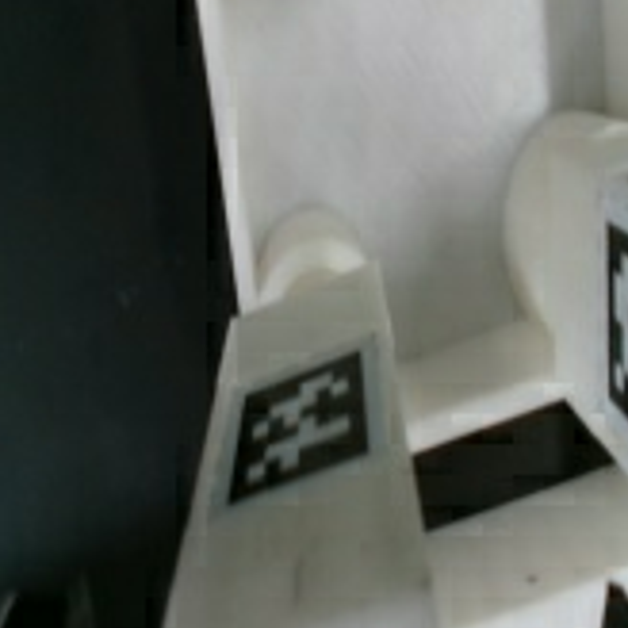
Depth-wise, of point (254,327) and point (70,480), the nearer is point (254,327).
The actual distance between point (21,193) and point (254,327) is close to 7.4 cm.
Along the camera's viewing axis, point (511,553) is 15.7 cm out.
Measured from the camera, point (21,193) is 15.2 cm away.
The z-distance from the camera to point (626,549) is 14.9 cm.
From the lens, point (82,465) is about 16.3 cm away.
